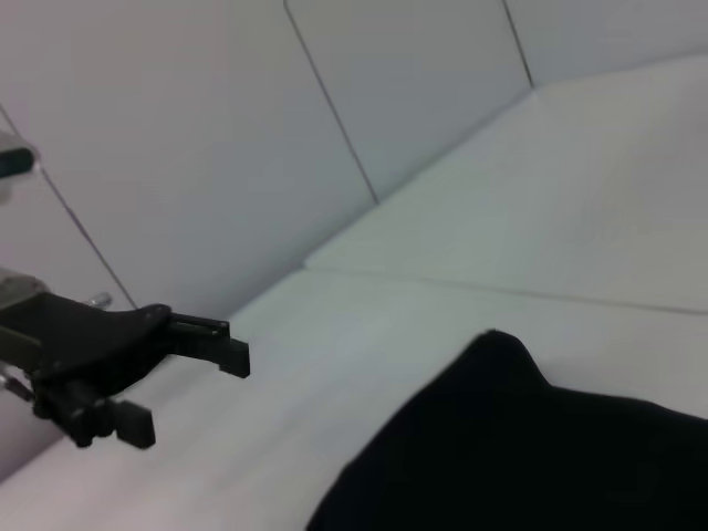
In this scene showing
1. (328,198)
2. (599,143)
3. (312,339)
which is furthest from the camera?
(328,198)

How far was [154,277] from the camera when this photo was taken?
87.9cm

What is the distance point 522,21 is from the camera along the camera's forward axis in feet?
3.649

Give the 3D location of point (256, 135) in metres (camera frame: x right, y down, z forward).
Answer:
(-0.144, -0.183, 0.923)

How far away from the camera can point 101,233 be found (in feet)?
2.751

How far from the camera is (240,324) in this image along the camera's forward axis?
84.8 cm

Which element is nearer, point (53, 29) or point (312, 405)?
point (312, 405)

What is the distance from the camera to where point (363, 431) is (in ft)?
1.750

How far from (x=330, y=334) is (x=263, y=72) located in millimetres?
407

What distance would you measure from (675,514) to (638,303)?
23.2cm

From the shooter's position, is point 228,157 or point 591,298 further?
point 228,157

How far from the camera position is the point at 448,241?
78.6 cm

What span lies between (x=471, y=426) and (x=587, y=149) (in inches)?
21.00

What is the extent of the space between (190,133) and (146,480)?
453 mm

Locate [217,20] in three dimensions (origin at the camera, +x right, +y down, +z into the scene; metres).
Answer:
(-0.185, -0.320, 0.873)

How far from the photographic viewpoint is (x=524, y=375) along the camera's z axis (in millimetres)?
459

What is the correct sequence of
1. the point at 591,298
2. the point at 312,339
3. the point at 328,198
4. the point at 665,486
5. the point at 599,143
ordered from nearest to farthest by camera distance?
1. the point at 665,486
2. the point at 591,298
3. the point at 312,339
4. the point at 599,143
5. the point at 328,198

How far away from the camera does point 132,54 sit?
826 mm

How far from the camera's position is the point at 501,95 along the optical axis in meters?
1.145

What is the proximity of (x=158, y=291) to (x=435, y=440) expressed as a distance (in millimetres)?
563

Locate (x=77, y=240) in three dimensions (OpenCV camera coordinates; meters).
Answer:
(-0.345, -0.034, 0.826)

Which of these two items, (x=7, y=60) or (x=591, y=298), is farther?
(x=7, y=60)

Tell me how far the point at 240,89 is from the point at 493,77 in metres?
0.453
